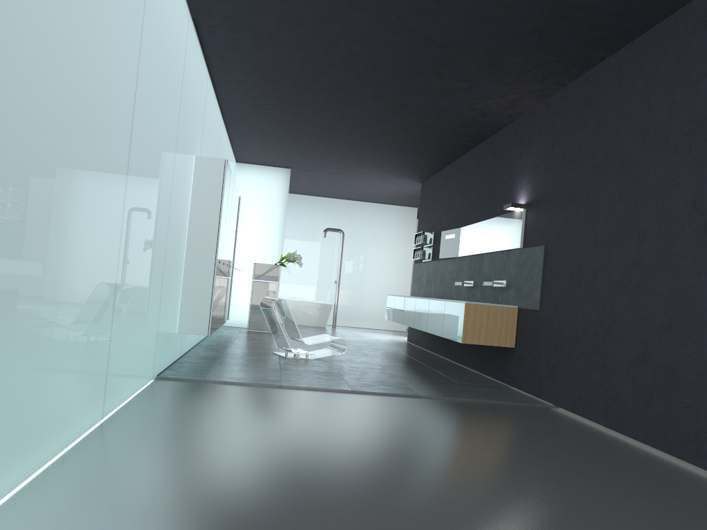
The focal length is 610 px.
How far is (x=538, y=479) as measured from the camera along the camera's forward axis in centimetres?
393

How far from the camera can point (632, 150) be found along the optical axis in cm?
584

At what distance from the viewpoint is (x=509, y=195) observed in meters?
8.88

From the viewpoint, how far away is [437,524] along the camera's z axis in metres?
2.99

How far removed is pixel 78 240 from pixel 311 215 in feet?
48.3

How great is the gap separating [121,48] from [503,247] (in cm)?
617

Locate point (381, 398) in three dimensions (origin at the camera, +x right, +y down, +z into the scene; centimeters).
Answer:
(29, 126, 644)

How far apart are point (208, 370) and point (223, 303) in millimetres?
2214

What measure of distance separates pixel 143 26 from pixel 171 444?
118 inches

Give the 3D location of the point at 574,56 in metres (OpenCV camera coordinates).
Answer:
(2.35, -2.36, 6.51)

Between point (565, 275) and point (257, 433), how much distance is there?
4146mm

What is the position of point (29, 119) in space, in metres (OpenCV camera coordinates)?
(-1.41, -0.69, 2.66)

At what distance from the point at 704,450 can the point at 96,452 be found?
4226mm

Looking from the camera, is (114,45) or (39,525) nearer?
(39,525)

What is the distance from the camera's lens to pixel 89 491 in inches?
118

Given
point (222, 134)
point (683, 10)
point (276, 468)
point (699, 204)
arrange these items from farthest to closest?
point (222, 134) > point (683, 10) > point (699, 204) > point (276, 468)

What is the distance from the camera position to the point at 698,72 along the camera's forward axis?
500 cm

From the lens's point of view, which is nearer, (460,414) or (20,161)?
(20,161)

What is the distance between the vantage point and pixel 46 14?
2735 millimetres

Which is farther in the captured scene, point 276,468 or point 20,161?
point 276,468

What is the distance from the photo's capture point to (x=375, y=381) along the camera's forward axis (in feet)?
24.5

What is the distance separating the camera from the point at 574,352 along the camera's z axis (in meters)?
6.57

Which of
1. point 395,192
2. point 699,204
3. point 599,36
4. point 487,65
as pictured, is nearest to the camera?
point 699,204
